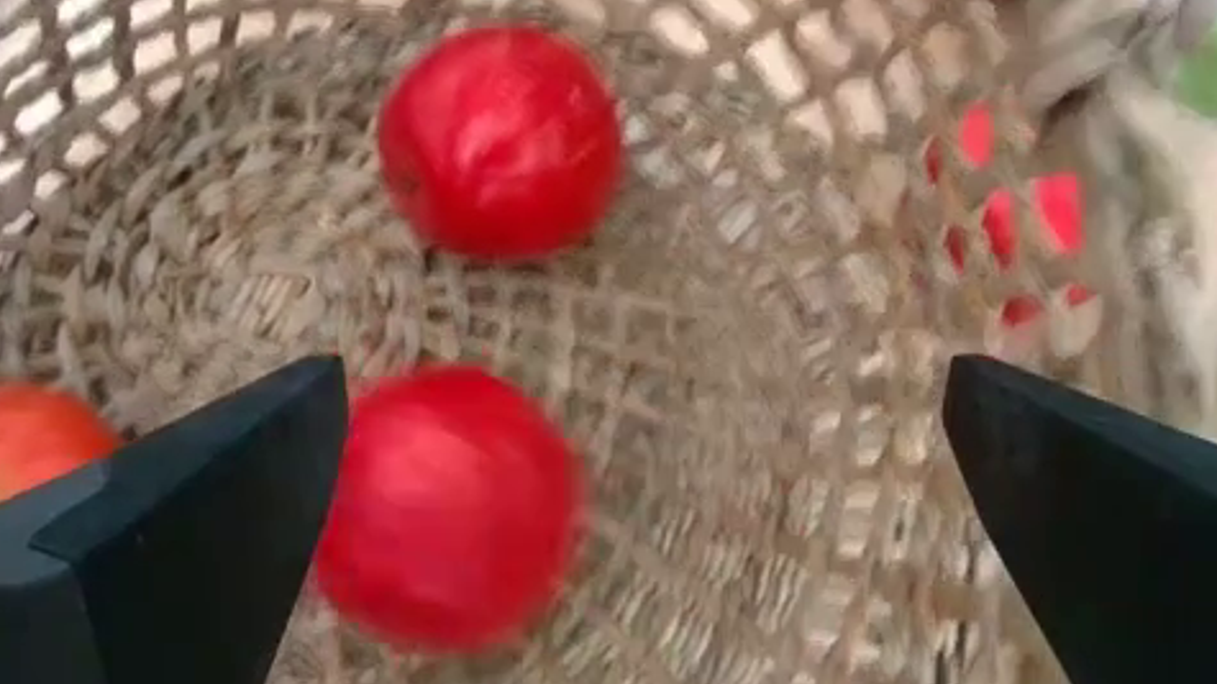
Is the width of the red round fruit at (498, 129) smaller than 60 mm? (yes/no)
no
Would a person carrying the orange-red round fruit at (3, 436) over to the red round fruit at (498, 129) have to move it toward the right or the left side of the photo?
right
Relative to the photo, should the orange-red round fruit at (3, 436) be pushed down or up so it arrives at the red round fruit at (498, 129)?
up
